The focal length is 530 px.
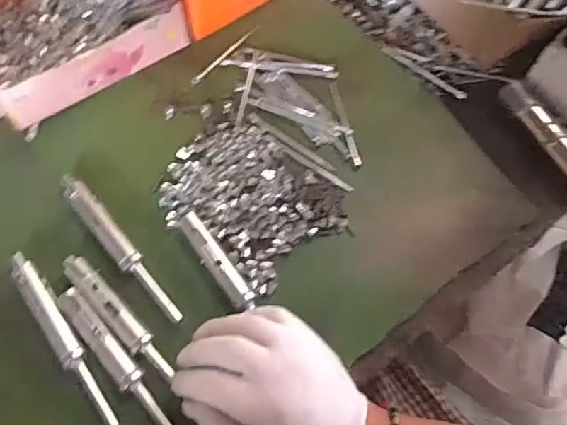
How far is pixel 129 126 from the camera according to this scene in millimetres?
469

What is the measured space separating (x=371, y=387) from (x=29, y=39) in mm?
455

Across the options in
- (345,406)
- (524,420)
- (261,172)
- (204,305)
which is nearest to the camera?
(345,406)

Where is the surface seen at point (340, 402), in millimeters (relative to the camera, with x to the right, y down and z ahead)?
(38, 127, 347)

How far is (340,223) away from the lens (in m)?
0.431

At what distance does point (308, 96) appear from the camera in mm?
490

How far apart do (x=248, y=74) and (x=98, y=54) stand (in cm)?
13.1

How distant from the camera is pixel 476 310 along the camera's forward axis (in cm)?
61.8

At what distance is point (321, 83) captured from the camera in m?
0.492

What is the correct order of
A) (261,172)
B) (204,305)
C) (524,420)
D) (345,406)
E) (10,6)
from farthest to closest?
(524,420) > (10,6) > (261,172) > (204,305) > (345,406)

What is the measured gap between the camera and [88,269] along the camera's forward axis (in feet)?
1.316

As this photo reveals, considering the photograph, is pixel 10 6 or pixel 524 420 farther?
pixel 524 420

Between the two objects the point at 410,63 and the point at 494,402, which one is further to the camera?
the point at 494,402

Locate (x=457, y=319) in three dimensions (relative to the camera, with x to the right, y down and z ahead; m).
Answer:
(0.206, 0.127, 0.620)

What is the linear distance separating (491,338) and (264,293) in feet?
0.990

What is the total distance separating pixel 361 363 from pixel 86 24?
0.393 m

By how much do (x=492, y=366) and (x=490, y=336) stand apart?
3.2 centimetres

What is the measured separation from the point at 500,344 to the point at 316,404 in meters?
0.317

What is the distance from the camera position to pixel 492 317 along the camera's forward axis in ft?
1.995

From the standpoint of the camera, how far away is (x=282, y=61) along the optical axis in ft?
1.640

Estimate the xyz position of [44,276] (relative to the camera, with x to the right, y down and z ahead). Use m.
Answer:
(-0.181, 0.049, 0.397)

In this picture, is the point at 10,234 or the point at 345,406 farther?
the point at 10,234

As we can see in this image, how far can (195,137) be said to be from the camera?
46.1 centimetres
